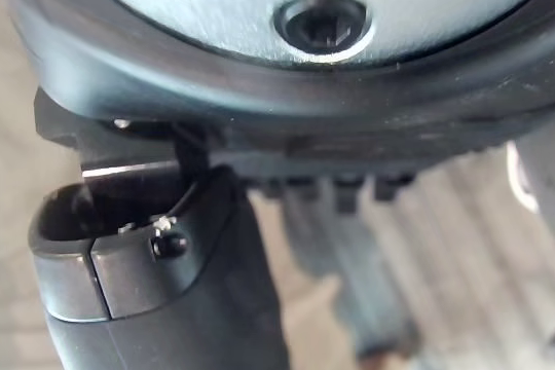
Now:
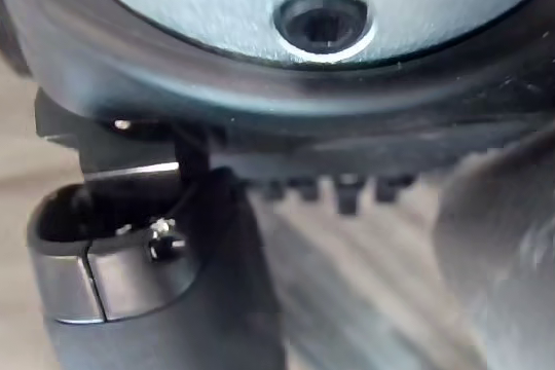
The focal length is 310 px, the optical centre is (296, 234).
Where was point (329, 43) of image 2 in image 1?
moved
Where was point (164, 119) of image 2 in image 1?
on the gripper
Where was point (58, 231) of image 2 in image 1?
on the gripper
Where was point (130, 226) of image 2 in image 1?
on the gripper
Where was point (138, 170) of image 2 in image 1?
moved
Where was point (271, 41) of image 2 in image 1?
moved
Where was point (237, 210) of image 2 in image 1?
on the gripper
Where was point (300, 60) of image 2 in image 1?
moved
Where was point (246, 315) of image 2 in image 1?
on the gripper
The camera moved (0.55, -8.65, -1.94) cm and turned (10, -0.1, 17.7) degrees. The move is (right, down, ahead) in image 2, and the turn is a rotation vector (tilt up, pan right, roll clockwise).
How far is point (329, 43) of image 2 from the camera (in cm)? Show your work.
In image 1: it moved, so can't triangulate
Depth: about 4.4 cm
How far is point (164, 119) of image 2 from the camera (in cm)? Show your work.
In image 1: it moves with the camera, so can't triangulate
Depth: about 5.3 cm
